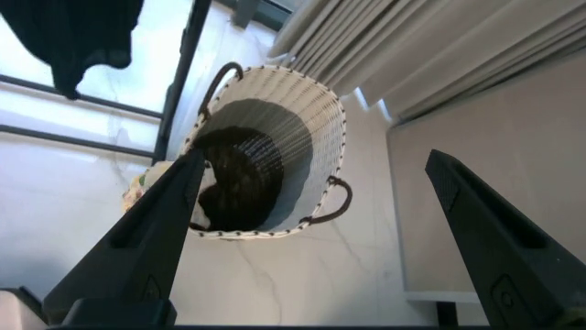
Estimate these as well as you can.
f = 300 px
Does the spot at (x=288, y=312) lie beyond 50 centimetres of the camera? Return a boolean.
True
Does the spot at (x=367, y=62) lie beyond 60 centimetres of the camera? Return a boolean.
True
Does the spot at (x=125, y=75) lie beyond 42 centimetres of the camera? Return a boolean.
True
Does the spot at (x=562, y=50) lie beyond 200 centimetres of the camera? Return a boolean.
False
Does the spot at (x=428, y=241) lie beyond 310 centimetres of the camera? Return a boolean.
False
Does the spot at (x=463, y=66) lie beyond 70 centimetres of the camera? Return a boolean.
True
